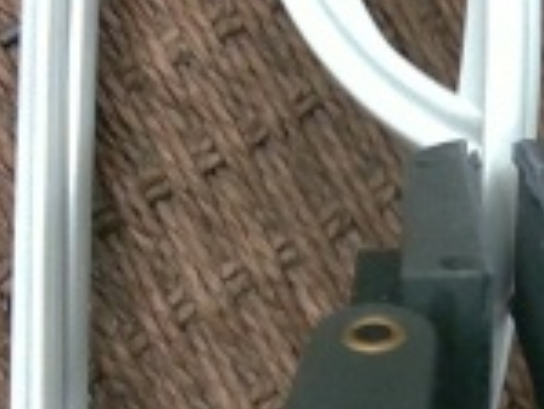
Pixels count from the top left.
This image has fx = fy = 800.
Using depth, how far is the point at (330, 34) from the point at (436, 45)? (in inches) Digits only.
2.5
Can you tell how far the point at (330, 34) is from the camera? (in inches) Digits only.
4.5
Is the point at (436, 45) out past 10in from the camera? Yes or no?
No.
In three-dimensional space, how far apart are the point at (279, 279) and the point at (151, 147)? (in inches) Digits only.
1.6
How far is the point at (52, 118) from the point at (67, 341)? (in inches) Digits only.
1.8
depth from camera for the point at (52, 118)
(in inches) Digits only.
6.9
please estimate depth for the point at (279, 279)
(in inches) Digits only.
6.8
